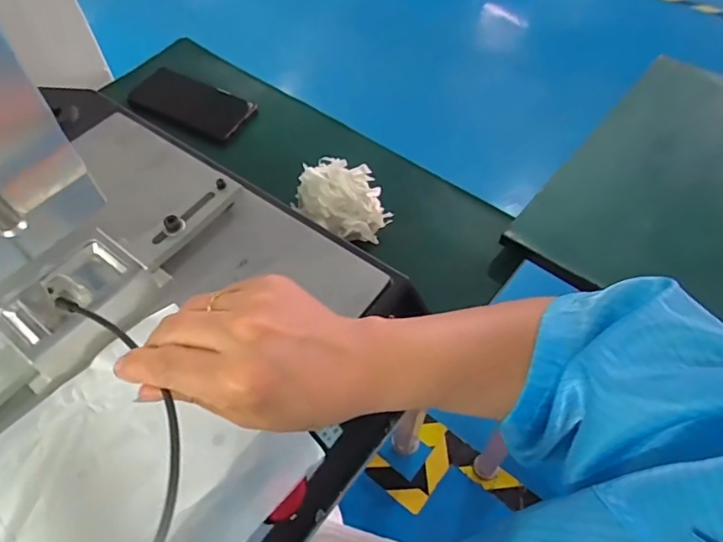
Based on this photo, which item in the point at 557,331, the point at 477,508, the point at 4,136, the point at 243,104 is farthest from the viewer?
the point at 477,508

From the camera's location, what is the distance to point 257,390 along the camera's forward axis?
0.23 metres

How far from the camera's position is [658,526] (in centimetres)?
21.3

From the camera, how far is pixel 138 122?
1.740ft

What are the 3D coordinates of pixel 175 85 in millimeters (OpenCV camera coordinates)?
(-245, -245, 678)

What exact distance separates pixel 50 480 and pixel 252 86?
19.95 inches

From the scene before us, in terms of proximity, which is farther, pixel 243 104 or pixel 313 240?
pixel 243 104

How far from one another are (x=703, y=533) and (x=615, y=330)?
104mm

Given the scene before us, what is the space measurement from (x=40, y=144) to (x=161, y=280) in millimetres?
155

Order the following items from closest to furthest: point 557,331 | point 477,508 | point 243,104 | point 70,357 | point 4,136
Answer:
point 4,136 < point 557,331 < point 70,357 < point 243,104 < point 477,508

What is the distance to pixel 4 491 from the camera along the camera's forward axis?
33.6 cm

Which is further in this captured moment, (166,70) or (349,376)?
(166,70)

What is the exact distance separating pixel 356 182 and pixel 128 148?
22.5 cm

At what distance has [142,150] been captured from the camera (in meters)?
0.50

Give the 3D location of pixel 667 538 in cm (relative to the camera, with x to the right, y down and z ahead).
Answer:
(12.1, 10.6, 20.7)

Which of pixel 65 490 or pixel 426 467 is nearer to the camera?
pixel 65 490

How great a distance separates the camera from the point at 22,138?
0.856 feet

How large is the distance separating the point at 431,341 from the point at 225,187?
250 mm

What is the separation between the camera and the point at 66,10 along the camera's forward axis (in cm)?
64.7

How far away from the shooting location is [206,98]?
66.6 cm

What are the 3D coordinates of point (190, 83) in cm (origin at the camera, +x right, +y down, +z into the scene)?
(-22.6, -24.7, 67.9)

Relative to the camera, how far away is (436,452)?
1056 millimetres

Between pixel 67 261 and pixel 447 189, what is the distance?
1.265ft
